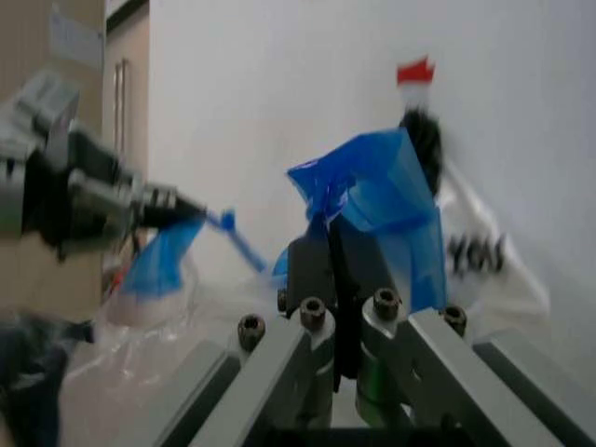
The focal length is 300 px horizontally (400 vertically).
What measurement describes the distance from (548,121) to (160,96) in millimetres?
926

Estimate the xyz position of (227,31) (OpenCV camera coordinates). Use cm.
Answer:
(-16.8, -36.6, 75.3)

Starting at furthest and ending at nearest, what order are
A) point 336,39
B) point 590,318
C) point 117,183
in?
point 336,39, point 590,318, point 117,183

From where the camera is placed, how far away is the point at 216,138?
766 mm

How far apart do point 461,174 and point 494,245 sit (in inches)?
4.34

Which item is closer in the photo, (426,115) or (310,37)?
(426,115)

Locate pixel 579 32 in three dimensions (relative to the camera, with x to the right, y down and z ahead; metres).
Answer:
(0.371, -0.190, 0.390)

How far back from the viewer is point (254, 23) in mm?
703

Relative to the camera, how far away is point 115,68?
3615 millimetres

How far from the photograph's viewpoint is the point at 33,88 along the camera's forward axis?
226 mm

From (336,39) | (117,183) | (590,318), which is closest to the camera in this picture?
(117,183)

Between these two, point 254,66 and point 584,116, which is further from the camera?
point 254,66

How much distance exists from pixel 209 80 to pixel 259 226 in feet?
1.110

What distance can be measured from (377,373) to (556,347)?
1.484 ft

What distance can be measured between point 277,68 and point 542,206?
20.16 inches

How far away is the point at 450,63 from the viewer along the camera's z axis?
47.4 cm

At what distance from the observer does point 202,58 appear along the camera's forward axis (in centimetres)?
80.5

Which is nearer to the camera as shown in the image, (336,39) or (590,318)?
(590,318)

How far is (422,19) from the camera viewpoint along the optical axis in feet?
1.634

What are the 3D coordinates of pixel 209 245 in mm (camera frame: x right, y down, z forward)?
(-220, 37, 774)

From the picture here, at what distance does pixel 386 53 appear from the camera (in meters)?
0.531

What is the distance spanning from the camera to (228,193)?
2.420 feet

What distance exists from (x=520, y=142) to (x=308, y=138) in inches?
13.82
